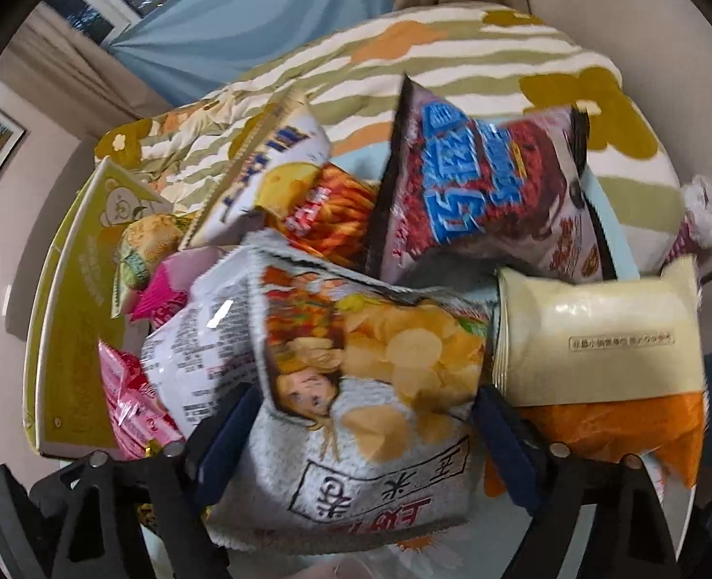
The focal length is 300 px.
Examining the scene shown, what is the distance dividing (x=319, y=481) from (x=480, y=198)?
0.335 feet

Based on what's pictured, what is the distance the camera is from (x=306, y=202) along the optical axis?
125 millimetres

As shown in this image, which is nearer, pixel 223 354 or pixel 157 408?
pixel 223 354

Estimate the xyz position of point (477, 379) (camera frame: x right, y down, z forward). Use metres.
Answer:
(0.040, 0.029, 0.088)

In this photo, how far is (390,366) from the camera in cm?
8.0

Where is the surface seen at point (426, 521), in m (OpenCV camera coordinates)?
(0.028, 0.093, 0.089)

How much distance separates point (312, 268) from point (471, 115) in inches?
19.62

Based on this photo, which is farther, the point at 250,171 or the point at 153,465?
the point at 250,171

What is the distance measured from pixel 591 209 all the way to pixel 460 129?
7.0 centimetres

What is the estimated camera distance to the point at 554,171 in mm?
86

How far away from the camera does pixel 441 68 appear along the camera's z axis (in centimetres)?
50.2

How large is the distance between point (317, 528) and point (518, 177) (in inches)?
5.39

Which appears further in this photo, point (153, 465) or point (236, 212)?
point (236, 212)

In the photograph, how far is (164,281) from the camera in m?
0.129

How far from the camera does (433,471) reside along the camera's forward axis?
0.267ft

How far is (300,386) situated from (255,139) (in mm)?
136

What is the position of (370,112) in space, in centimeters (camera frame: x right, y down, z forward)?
(2.7, -36.3, 52.6)

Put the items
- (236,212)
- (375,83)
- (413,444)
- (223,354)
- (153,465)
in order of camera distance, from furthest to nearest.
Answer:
(375,83), (236,212), (223,354), (413,444), (153,465)

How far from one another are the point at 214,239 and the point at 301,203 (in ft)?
0.166

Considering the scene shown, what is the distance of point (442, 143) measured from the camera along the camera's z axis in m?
0.098

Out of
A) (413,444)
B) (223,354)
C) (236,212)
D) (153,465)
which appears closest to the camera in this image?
(153,465)

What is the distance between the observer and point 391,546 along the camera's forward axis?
11.3 cm

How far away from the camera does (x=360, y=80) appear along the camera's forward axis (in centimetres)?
55.2
